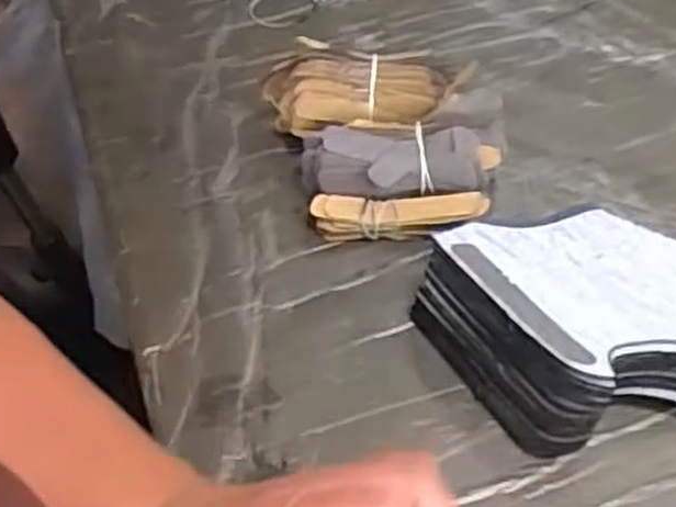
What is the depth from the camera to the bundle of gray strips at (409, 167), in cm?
50.9
